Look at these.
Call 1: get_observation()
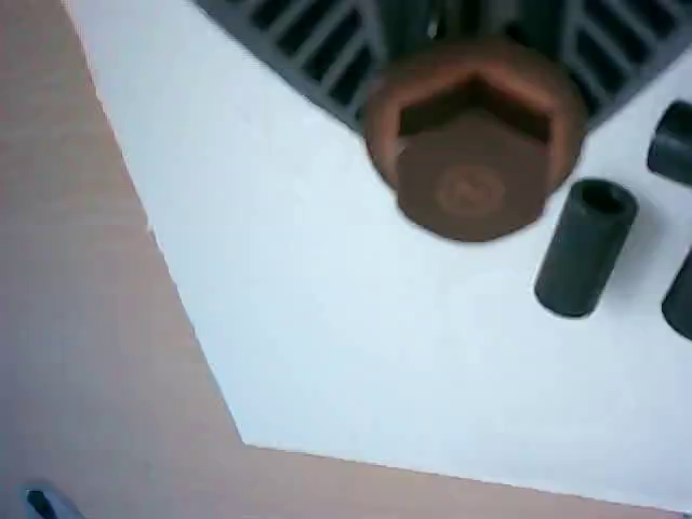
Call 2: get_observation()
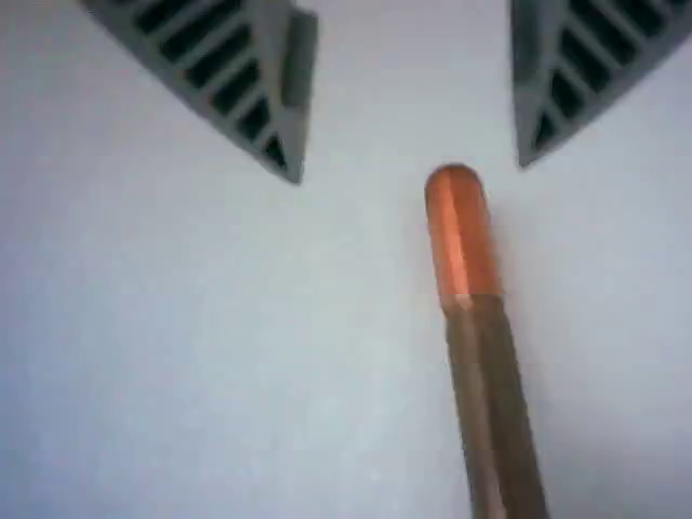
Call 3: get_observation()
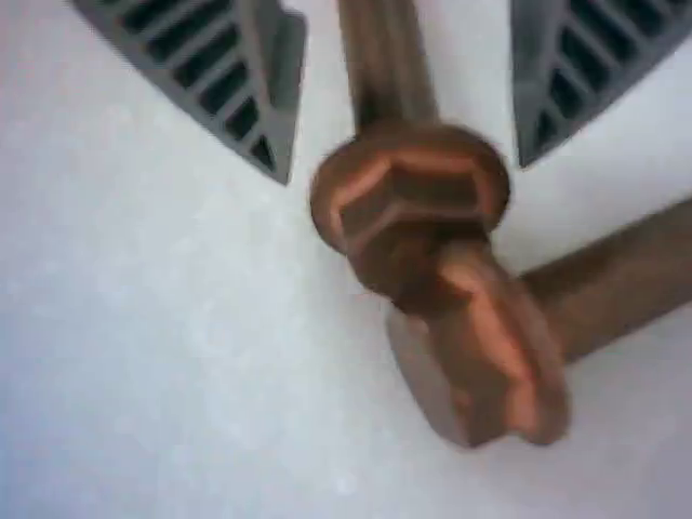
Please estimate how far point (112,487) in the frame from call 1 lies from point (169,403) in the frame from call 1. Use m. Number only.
0.039
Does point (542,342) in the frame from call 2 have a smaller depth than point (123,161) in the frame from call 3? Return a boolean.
False
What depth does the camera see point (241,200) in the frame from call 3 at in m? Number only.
0.140
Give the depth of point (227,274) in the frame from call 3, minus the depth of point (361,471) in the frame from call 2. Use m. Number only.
-0.079
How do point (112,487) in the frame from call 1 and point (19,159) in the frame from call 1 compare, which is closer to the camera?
point (112,487) in the frame from call 1
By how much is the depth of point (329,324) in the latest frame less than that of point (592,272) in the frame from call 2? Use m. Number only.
0.040
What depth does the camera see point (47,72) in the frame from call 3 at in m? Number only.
0.121
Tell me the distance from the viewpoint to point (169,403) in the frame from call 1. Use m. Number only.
0.222
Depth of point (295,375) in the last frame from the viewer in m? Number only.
0.174
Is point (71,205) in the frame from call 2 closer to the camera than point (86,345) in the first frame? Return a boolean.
True
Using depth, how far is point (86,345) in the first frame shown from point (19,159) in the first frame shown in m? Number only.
0.102
